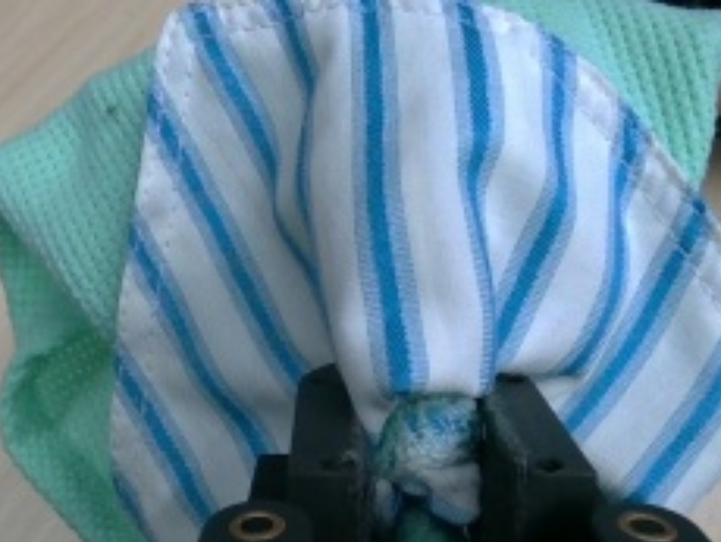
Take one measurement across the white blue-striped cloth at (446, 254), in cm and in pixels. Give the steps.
True span ≈ 9.1 cm
Opposite edges: (124, 298), (711, 218)
Apparent span = √((711 − 124)² + (298 − 218)²) = 592 px
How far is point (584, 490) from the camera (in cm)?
7.6
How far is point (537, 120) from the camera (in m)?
0.095
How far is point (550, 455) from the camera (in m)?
0.079
